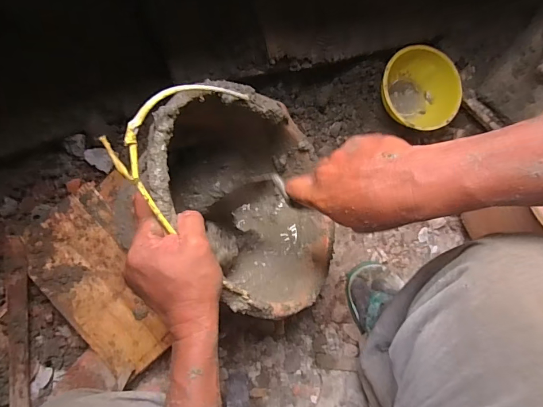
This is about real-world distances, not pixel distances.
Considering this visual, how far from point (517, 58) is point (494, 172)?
57.0 centimetres

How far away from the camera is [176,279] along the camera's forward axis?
1.042ft

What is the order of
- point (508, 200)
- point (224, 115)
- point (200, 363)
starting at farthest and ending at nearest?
1. point (224, 115)
2. point (200, 363)
3. point (508, 200)

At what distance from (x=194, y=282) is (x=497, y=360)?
0.224 m

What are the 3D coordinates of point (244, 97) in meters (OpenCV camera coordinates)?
(-0.031, -0.117, 0.421)

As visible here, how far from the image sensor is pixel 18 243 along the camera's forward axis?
1.730 ft

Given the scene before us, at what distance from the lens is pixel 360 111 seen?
2.287 feet

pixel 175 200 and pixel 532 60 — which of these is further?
pixel 532 60

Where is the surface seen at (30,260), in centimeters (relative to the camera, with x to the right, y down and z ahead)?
(-34.2, 8.0, 53.5)

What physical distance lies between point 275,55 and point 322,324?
0.443m

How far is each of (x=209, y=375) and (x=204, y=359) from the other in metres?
0.013

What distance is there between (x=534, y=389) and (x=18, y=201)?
624 mm

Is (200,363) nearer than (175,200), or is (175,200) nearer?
(200,363)

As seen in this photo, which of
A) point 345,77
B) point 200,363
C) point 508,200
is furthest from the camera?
point 345,77

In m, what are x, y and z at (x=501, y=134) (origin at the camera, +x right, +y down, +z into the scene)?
(0.158, -0.048, 0.275)

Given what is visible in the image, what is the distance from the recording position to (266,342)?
64.8 centimetres

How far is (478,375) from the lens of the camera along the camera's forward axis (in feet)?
0.951

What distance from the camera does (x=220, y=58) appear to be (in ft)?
1.851

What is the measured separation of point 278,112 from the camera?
1.504ft

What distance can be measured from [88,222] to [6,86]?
220 mm

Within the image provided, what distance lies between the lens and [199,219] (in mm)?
348

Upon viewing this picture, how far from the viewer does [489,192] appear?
10.90 inches

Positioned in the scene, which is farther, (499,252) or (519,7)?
(519,7)
